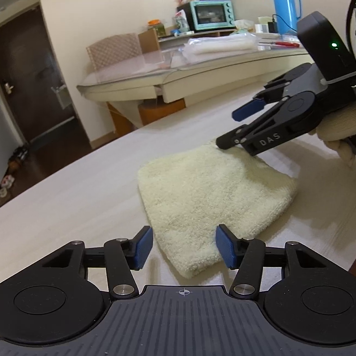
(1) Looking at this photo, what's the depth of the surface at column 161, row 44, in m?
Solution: Maybe 1.461 m.
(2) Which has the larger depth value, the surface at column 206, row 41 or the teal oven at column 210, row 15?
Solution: The teal oven at column 210, row 15 is farther.
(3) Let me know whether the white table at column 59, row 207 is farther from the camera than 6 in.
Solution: Yes.
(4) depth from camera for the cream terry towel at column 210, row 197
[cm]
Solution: Around 19.0 cm.
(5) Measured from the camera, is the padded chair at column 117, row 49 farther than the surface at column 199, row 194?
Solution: Yes.
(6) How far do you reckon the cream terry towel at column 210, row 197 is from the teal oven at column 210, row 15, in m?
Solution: Looks like 1.851 m.
